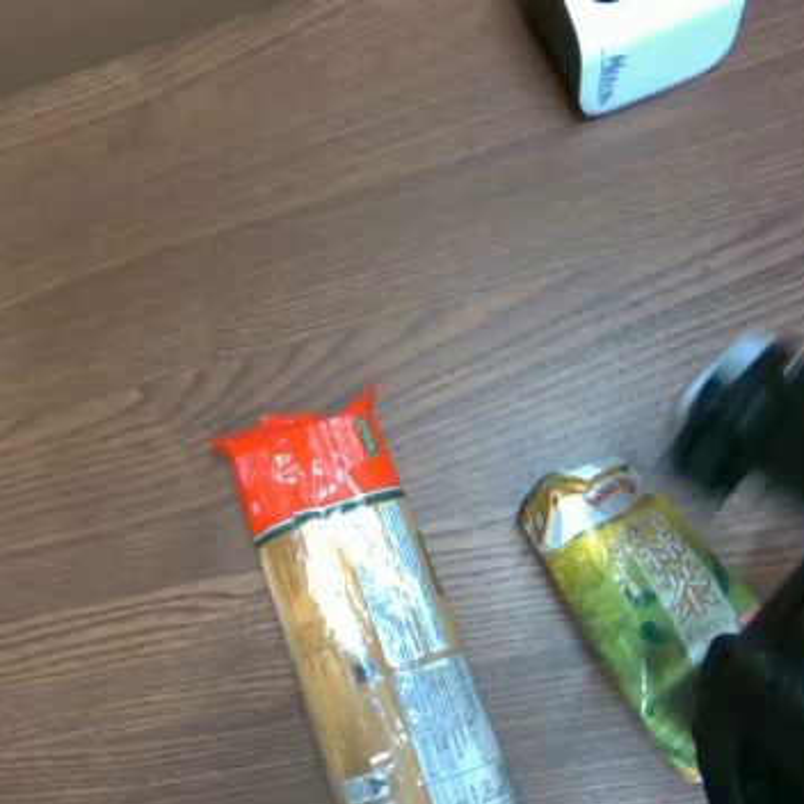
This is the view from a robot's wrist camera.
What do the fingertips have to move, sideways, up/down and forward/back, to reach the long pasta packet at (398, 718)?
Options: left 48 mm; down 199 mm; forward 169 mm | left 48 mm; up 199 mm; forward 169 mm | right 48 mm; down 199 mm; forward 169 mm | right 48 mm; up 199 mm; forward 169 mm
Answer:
right 48 mm; down 199 mm; forward 169 mm
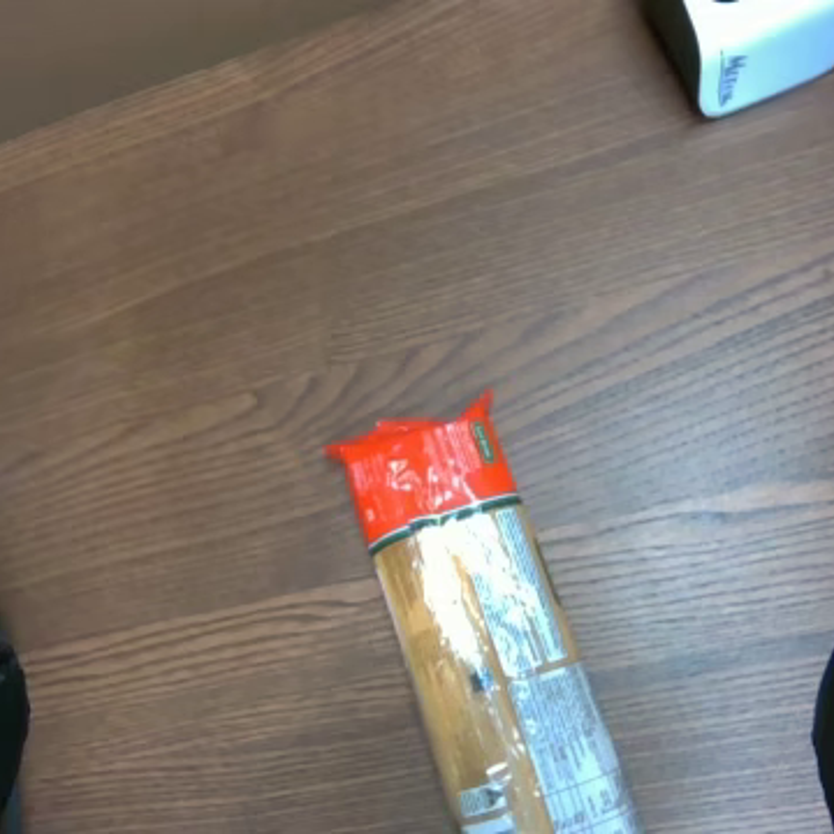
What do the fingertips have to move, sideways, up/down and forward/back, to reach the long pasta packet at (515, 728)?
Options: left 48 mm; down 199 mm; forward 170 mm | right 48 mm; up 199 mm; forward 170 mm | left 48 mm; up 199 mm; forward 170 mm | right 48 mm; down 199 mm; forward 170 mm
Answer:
right 48 mm; down 199 mm; forward 170 mm
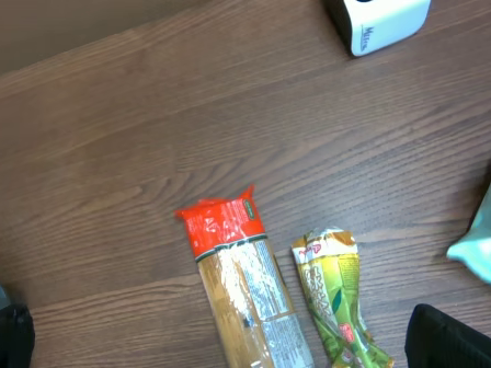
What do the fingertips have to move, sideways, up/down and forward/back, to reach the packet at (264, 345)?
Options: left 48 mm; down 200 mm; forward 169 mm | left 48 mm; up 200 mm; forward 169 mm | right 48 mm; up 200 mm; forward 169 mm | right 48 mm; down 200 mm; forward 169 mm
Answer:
right 48 mm; down 200 mm; forward 169 mm
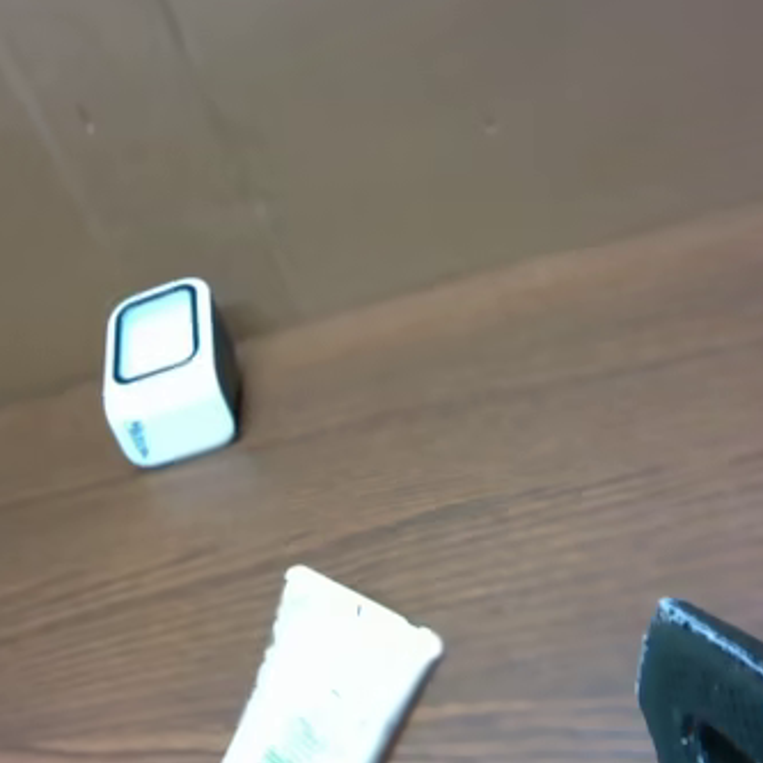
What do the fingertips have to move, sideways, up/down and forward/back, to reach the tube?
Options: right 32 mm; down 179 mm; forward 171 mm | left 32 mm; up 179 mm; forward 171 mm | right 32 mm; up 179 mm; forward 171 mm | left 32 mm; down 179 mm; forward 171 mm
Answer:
right 32 mm; down 179 mm; forward 171 mm
